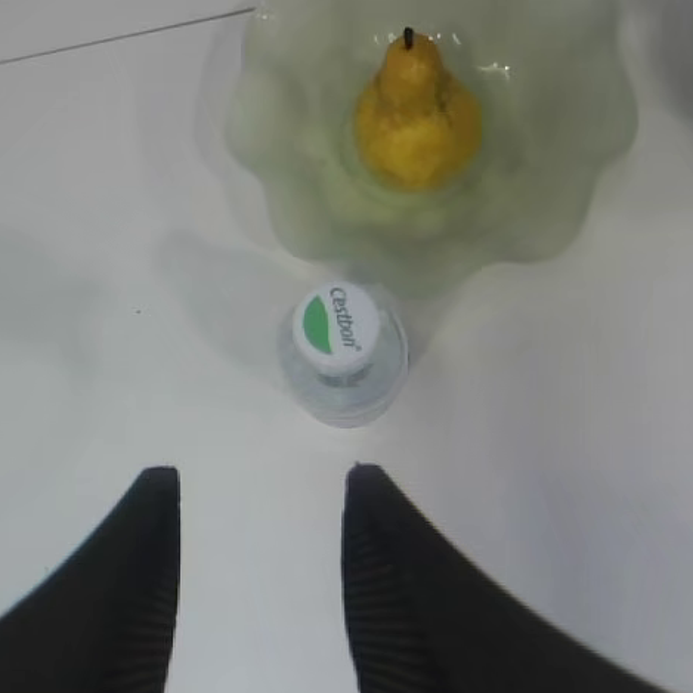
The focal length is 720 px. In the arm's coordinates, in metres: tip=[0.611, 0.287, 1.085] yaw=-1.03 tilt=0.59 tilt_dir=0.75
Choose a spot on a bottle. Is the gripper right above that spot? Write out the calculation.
Bottle: pixel (342, 343)
Going straight down, the gripper lands at: (324, 492)
Offset right in the image ≈ 0.013 m
Offset up in the image ≈ 0.054 m
Image right, in the arm's axes = (cos(yaw), sin(yaw)) = (cos(-1.03), sin(-1.03)) = (0.515, -0.857)
Image up, in the arm's axes = (-sin(yaw), cos(yaw)) = (0.857, 0.515)
Move = offset right × image right + offset up × image up = 0.013 × (0.515, -0.857) + 0.054 × (0.857, 0.515) = (0.053, 0.017) m
New position = tip + move = (0.611, 0.287) + (0.053, 0.017) = (0.664, 0.304) m
Length of the move = √(0.053² + 0.017²) = 0.056 m
Lined up (within 0.02 m)? 0.056 ≥ 0.02, so no
